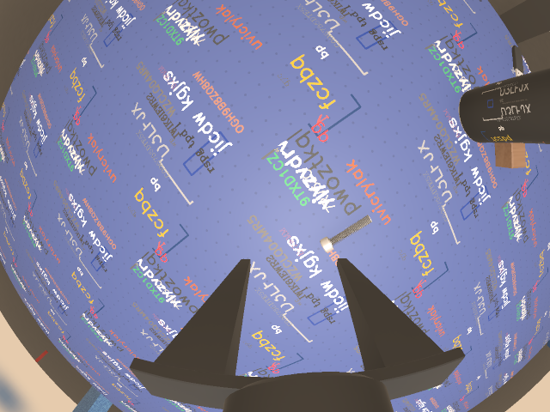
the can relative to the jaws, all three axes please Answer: Should be 15.5cm to the right, 11.6cm up and 0.7cm back.
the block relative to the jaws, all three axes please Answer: Should be 21.6cm to the right, 8.2cm up and 3.0cm forward.
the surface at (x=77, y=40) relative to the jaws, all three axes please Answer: Should be 26.3cm to the left, 22.2cm up and 10.3cm forward.
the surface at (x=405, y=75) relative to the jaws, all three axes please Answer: Should be 10.1cm to the right, 13.7cm up and 7.0cm forward.
